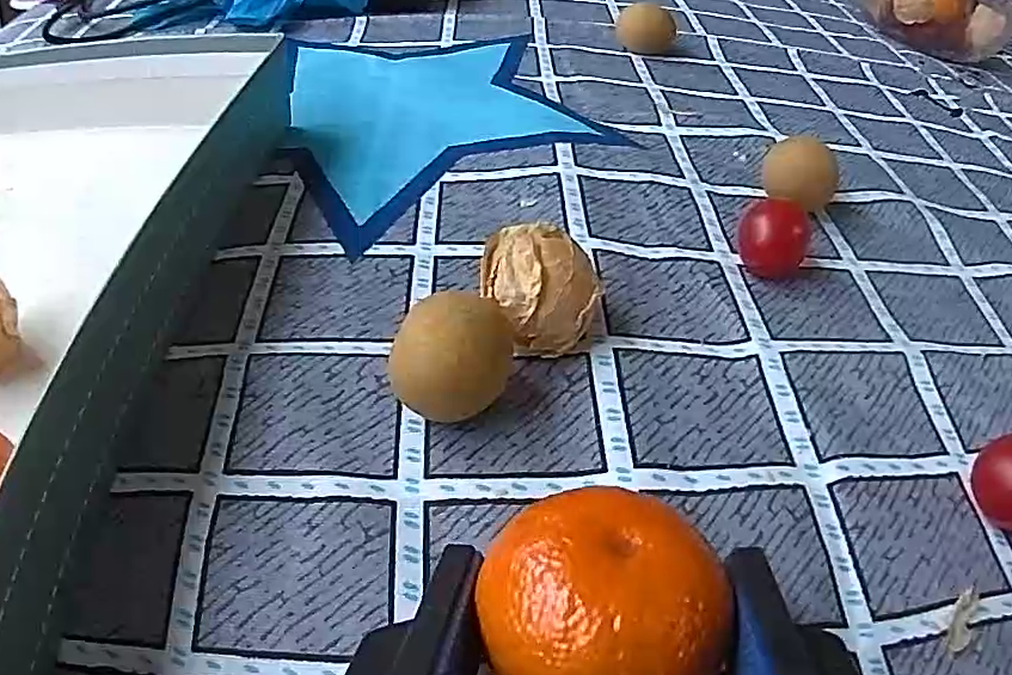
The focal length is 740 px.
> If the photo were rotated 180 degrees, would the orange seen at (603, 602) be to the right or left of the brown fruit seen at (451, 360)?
left
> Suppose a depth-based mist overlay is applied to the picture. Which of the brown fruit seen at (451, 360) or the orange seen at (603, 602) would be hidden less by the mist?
the orange
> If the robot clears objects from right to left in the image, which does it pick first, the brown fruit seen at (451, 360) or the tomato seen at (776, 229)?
the tomato
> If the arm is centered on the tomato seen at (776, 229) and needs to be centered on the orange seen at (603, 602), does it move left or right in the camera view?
left
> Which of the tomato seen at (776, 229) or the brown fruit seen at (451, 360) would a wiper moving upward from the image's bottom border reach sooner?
the brown fruit
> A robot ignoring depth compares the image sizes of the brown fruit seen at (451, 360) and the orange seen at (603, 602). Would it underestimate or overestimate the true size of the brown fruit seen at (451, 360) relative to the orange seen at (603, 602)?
underestimate
